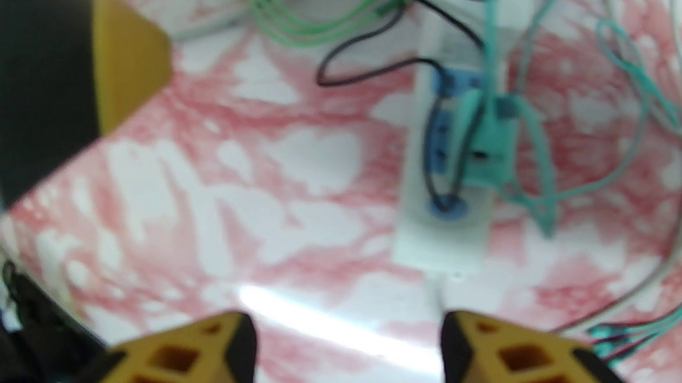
From the camera's perspective, if the gripper moves sideways to knock the teal plug near (494, 143) aside, is the gripper side farthest from the teal plug near (494, 143) its left or right? Return JSON.
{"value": "left"}
To nudge the teal plug near (494, 143) with the gripper, which way should the gripper head, right or left, from the camera's view? Return JSON.
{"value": "right"}
